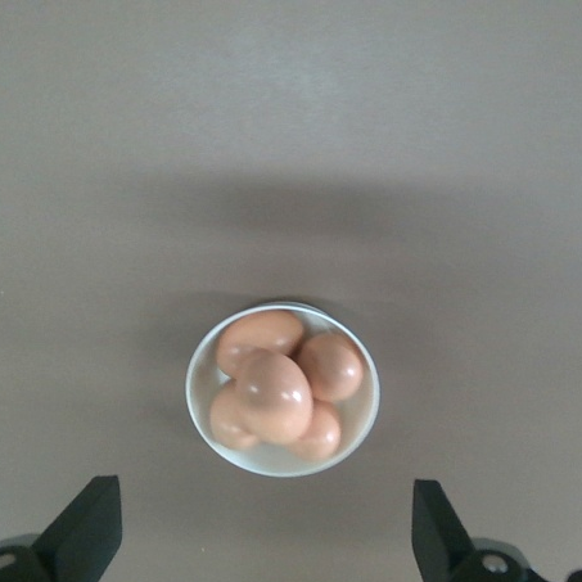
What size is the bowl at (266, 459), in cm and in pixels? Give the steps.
Physical size ≈ 12.3 cm
Edges: (186, 389), (379, 389)
Size in the image = 379 - 186 = 193 px
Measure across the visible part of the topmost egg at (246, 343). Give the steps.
Physical size ≈ 5.8 cm
Edges: (216, 356), (301, 321)
Size in the image = √((301 - 216)² + (356 - 321)²) = 92 px
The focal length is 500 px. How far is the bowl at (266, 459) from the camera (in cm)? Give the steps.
Depth = focal length × physical size / size in the image = 500 × 12.3 / 193 = 31.9 cm
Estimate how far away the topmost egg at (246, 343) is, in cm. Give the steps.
Depth = focal length × physical size / size in the image = 500 × 5.8 / 92 = 31.5 cm
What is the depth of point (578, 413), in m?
0.366
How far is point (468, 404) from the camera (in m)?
0.364
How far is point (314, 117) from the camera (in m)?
0.302
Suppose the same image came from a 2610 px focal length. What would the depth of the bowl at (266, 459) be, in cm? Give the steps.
Depth = focal length × physical size / size in the image = 2610 × 12.3 / 193 = 166.3 cm
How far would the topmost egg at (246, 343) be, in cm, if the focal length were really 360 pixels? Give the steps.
Depth = focal length × physical size / size in the image = 360 × 5.8 / 92 = 22.7 cm
